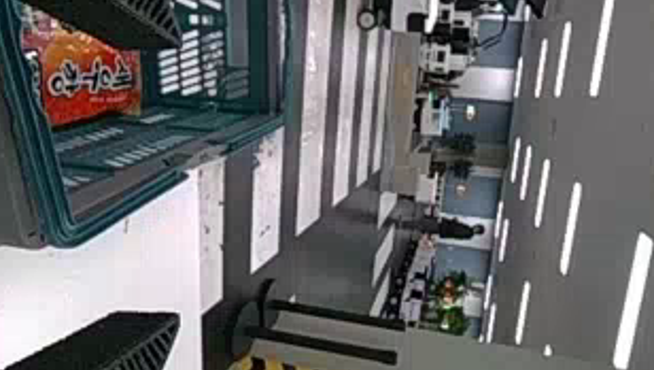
What's the range from the camera to the surface at (277,166)?
A) 16.4 feet
B) 9.4 feet
Answer: B)
Camera-wise, the surface at (635,275) or the surface at (383,220), which is closer?
A) the surface at (383,220)
B) the surface at (635,275)
Answer: B)
Let me know the depth of the surface at (158,275).
A) 6.2 feet
B) 1.9 feet
C) 1.0 feet
D) 3.4 feet
Answer: B)
How much distance separates the camera from the surface at (149,213)?
A) 0.2 feet
B) 1.8 feet
C) 0.5 feet
D) 0.9 feet
Answer: B)
In the actual world, the surface at (601,226) is how far from the surface at (383,220)?
A) 17.8 feet
B) 10.9 feet
Answer: B)
